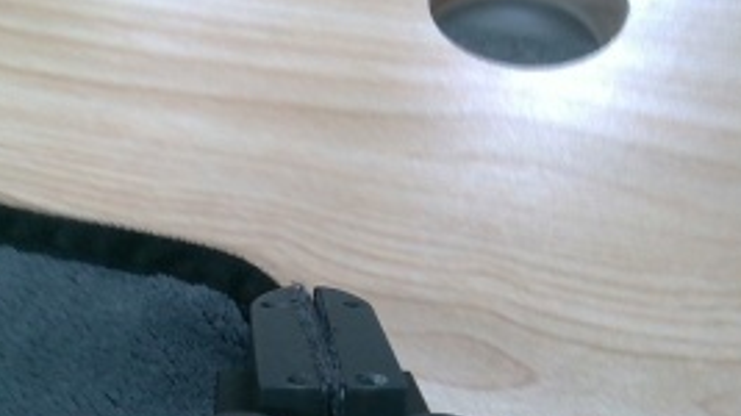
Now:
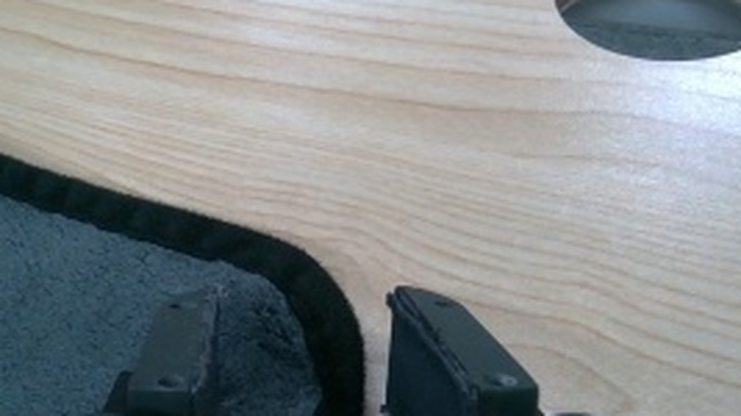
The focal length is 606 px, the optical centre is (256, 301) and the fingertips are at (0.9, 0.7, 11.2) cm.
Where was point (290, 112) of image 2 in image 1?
[194, 121]
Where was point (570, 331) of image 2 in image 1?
[476, 315]
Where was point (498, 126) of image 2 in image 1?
[393, 130]
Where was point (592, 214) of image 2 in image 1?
[483, 209]
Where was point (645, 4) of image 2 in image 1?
[502, 15]
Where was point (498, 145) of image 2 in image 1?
[395, 148]
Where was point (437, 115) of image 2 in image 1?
[336, 121]
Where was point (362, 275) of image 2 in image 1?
[286, 278]
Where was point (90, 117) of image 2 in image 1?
out of view
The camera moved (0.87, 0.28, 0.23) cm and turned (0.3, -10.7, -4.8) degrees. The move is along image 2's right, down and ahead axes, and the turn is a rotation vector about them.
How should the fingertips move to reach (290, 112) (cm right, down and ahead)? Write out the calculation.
Same point in image 1: (194, 121)
Lens distortion: small
With the camera's turn undone = (194, 121) rotated by (-0.3, 10.7, 4.8) degrees = (323, 125)
Shift in x = 323 − 290 = 33 px
Pixels from centre = 323 − 256 = 67 px
Depth = (focal length × move right − pixels from centre × move ahead) ÷ shift = (606 × 0.87 − 67 × 0.23) ÷ 33 = (527.22 − 15.41) ÷ 33 = 511.81 ÷ 33 = 15.5 cm
Right of the camera = (x − centre x) × depth ÷ focal length = (290 − 256) × 15.5 ÷ 606 = 0.9 cm
Down from the camera = (y − centre y) × depth ÷ focal length = (112 − 301) × 15.5 ÷ 606 = -4.8 cm
From the fingertips = (right, down, depth) − fingertips = (0.9, -4.8, 15.5) − (0.9, 0.7, 11.2) = (0.0, -5.5, 4.3) cm
Between the fingers? no
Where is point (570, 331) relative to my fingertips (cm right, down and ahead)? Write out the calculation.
Same point in image 1: (476, 315)
Lens distortion: small
With the camera's turn undone = (476, 315) rotated by (-0.3, 10.7, 4.8) degrees = (613, 345)
Shift in x = 613 − 570 = 43 px
Pixels from centre = 613 − 256 = 357 px
Depth = (focal length × move right − pixels from centre × move ahead) ÷ shift = (606 × 0.87 − 357 × 0.23) ÷ 43 = (527.22 − 82.11) ÷ 43 = 445.11 ÷ 43 = 10.4 cm
Right of the camera = (x − centre x) × depth ÷ focal length = (570 − 256) × 10.4 ÷ 606 = 5.4 cm
Down from the camera = (y − centre y) × depth ÷ focal length = (331 − 301) × 10.4 ÷ 606 = 0.5 cm
From the fingertips = (right, down, depth) − fingertips = (5.4, 0.5, 10.4) − (0.9, 0.7, 11.2) = (4.5, -0.2, -0.8) cm
Between the fingers? maybe
